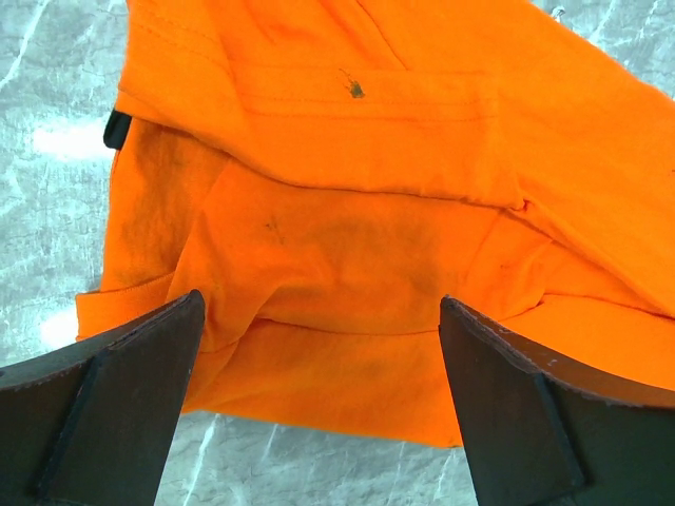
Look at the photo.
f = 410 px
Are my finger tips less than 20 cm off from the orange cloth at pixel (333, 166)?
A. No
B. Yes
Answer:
B. Yes
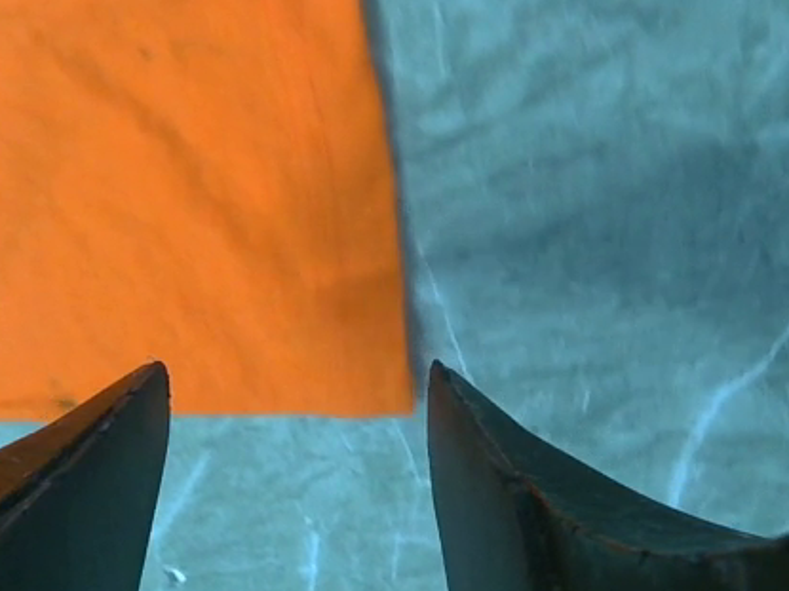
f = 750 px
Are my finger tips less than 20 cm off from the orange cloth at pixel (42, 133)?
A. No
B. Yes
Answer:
B. Yes
